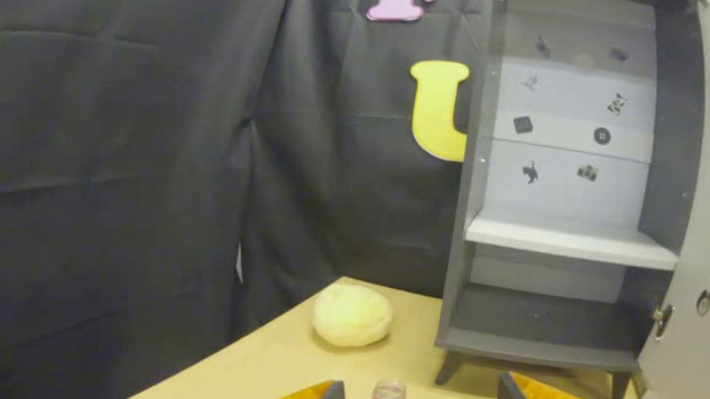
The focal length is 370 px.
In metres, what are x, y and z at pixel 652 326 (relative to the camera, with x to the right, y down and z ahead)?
(0.482, 0.246, 0.408)

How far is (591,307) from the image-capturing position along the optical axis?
61.9 cm

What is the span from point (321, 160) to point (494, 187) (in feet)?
1.77

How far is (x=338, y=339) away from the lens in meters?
0.70

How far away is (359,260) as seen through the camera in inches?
42.47

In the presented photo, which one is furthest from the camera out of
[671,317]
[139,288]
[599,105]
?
[139,288]

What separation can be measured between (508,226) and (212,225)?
2.820 ft

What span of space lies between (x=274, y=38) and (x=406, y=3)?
0.47 metres

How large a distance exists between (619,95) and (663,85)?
113 millimetres

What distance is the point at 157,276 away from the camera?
92.2cm

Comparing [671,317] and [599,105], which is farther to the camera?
[599,105]

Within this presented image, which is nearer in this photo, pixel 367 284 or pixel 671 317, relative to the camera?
pixel 671 317

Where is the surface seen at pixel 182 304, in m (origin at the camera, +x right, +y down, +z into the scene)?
(-0.551, 0.356, 0.983)

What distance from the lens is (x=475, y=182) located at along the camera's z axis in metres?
0.52

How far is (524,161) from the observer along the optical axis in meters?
0.72

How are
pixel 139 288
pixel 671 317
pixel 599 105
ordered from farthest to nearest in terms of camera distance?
1. pixel 139 288
2. pixel 599 105
3. pixel 671 317

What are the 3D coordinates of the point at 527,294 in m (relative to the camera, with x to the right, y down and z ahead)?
(0.380, 0.244, 0.709)

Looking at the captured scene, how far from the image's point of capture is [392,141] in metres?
1.00

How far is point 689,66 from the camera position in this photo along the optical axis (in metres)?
0.39

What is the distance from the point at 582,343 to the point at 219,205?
1.04m

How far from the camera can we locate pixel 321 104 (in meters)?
1.08

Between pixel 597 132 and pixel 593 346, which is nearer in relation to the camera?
pixel 593 346

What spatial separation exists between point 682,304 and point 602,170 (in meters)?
0.41
